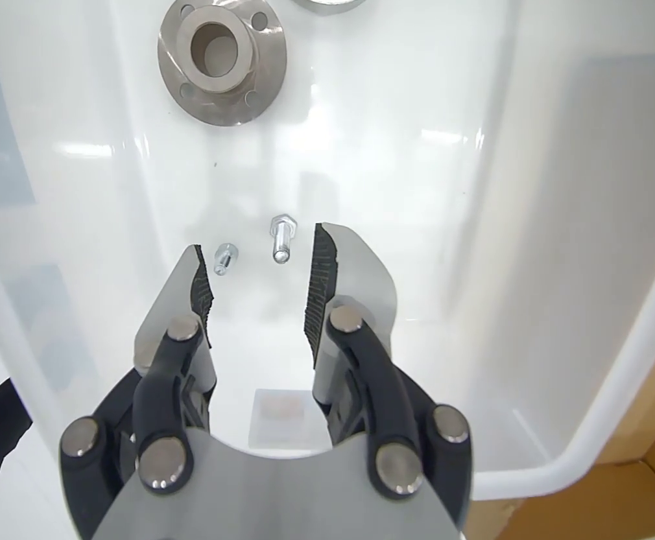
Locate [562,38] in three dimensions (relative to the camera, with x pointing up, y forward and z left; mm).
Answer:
(107, 144, -110)

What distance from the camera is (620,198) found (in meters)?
0.13

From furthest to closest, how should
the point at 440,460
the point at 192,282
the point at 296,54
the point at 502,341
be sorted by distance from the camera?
the point at 502,341, the point at 296,54, the point at 192,282, the point at 440,460

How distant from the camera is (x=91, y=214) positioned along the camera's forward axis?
0.15 meters

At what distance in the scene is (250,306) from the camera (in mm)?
195

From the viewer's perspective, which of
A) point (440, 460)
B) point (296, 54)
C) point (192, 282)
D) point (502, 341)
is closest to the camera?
point (440, 460)

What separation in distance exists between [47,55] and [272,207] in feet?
0.41

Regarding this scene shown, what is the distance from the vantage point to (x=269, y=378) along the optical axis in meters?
0.22

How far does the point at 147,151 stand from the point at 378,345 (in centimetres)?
14.5

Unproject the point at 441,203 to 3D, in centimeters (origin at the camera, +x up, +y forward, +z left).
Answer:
(3.6, 17.6, -6.0)

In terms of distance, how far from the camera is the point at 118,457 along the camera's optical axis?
63mm

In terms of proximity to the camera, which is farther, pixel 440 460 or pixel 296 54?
pixel 296 54

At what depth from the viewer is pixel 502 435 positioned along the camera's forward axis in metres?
0.14

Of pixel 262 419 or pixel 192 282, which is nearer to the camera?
pixel 192 282

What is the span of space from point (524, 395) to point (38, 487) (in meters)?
2.25

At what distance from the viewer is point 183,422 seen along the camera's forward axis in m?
0.06

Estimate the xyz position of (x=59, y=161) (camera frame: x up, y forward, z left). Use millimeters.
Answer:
(54, 136, 134)

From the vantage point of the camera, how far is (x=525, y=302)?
190 mm

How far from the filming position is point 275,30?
0.405 ft

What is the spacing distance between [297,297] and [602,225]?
6.02 inches

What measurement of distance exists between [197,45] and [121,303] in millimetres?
151

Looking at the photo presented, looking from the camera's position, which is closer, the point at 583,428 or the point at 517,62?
the point at 583,428

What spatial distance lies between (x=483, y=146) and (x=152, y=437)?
182 mm
